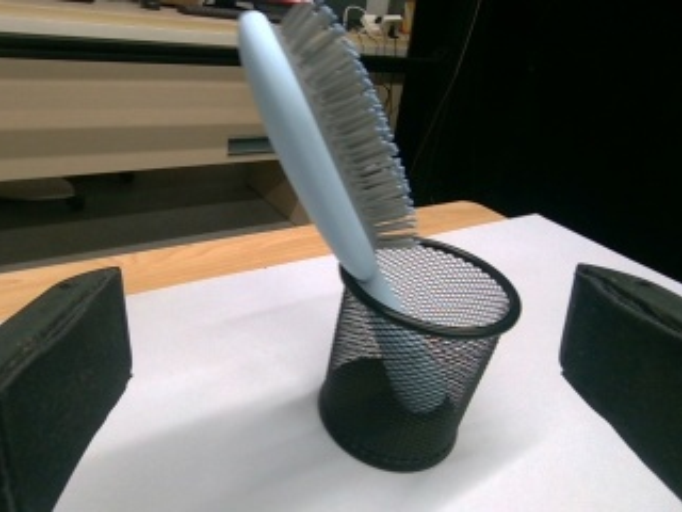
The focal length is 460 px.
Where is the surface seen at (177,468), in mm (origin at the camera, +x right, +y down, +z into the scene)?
(-82, 107, 225)

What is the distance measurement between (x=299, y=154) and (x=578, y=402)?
273 millimetres

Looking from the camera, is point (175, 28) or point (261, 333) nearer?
point (261, 333)

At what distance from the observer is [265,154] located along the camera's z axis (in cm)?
154.0

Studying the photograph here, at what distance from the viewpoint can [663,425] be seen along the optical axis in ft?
0.248

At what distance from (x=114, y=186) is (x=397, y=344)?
198.0cm

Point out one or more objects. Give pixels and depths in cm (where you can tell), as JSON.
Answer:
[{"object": "light blue hairbrush", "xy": [329, 139], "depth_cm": 16.2}, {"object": "black mesh cup", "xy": [414, 355]}]

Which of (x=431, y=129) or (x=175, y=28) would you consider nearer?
(x=175, y=28)

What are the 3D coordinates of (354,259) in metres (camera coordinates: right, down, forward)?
(0.005, 0.001, 0.186)

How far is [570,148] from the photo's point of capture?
1321 mm

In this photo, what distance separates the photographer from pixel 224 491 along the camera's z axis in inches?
8.62

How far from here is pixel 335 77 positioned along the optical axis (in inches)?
6.31

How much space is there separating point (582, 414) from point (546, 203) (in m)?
1.211

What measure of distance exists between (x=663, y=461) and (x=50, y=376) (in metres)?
0.093

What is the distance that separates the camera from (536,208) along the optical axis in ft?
4.738

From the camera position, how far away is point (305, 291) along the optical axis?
38.4 centimetres

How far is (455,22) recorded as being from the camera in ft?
4.303

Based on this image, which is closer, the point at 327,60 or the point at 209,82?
the point at 327,60
